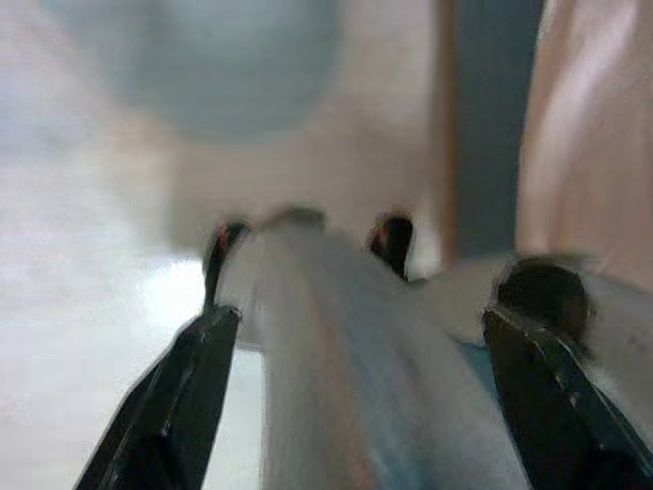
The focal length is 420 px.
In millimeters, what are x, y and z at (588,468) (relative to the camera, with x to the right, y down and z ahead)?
(44, 37, 69)

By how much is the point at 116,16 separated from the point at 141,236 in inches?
11.22

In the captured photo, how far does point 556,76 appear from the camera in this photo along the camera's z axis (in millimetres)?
410

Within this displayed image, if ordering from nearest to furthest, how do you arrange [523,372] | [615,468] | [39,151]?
[615,468] < [523,372] < [39,151]

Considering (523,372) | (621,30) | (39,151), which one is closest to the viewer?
(523,372)

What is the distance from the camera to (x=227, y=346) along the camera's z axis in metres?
0.103

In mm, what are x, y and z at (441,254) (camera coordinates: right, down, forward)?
(188, 16, 682)

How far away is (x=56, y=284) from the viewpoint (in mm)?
533

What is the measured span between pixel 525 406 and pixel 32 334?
2.030 ft

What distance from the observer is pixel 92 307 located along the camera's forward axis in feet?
1.790

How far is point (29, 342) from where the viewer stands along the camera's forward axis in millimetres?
533

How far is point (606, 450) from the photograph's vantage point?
6.6cm

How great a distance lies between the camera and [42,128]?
20.38 inches

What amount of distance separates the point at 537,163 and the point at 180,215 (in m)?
0.449

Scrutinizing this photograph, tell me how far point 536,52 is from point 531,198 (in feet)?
0.510

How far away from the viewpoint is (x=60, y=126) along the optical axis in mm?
519

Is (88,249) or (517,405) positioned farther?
(88,249)

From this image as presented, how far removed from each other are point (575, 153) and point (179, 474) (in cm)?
45.1

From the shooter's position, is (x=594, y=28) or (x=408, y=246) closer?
(x=594, y=28)

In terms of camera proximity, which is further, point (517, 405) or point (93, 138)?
point (93, 138)

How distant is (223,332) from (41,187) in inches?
21.48

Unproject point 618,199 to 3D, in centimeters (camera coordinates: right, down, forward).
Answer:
(26.8, -4.2, 37.5)

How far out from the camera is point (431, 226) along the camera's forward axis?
26.53 inches
